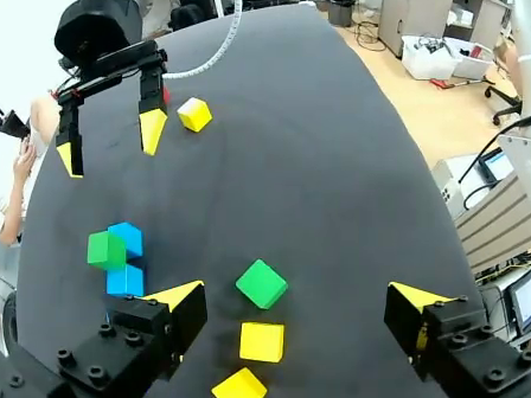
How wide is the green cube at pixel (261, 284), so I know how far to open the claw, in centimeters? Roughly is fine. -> around 4 cm
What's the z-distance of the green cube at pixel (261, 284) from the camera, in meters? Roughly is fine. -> around 0.19 m
